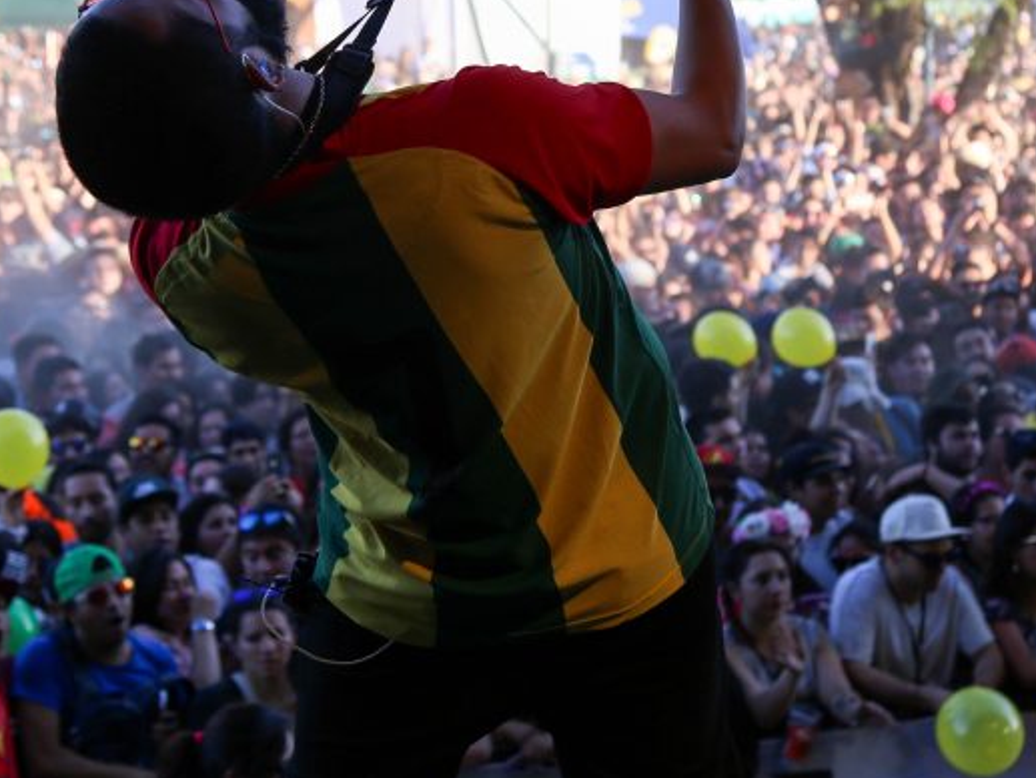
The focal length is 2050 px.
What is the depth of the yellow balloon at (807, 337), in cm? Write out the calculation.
Edges: (769, 338), (837, 338)
True size ≈ 31.1 cm
Size in pixels = 837 - 769 = 68 px
Distance = focal length · true size / size in pixels = 2050 · 31.1 / 68 = 937.6 cm
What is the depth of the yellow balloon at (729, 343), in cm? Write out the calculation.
Edges: (691, 341), (758, 341)
True size ≈ 31.4 cm
Size in pixels = 758 - 691 = 67 px
Distance = focal length · true size / size in pixels = 2050 · 31.4 / 67 = 960.7 cm
